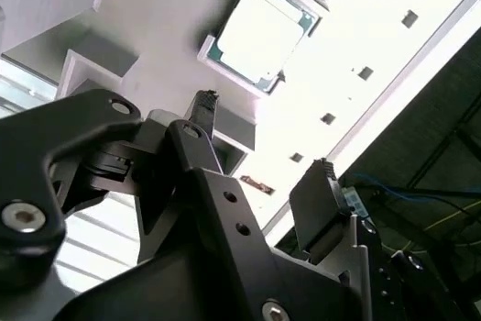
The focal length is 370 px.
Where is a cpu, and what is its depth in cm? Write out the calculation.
Pixel: (259, 38)
Endpoints: (230, 16), (290, 54)
Size in the image = √((290 − 230)² + (54 − 16)²) = 71 px
Actual size ≈ 4.3 cm
Depth = focal length × actual size ÷ size in the image = 370 × 4.3 ÷ 71 = 22.4 cm
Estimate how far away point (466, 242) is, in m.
1.394
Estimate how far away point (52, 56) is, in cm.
24.8
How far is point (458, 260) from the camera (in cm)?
144.7
